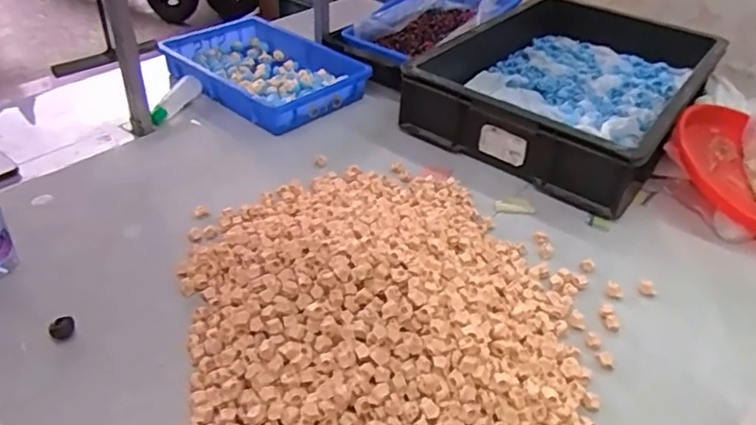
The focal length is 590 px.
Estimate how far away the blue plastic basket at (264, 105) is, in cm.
113.7
